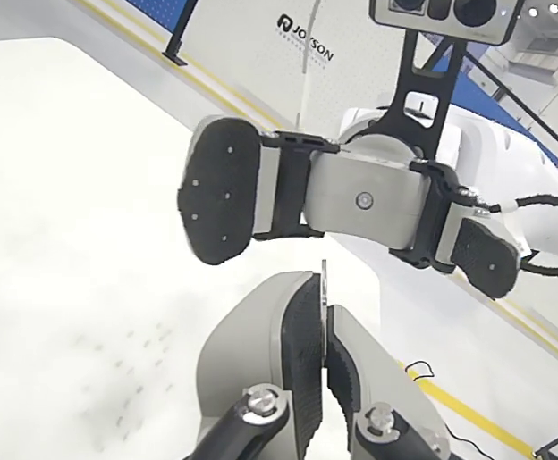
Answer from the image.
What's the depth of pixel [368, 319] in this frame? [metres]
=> About 0.584 m.
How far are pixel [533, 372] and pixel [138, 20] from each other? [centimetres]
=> About 353.6 cm.
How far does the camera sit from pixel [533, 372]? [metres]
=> About 2.696 m.
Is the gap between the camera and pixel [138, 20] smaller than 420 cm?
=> Yes.
